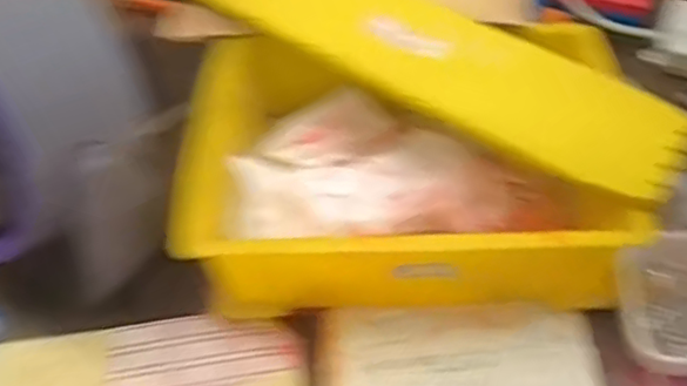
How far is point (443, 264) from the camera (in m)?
0.400
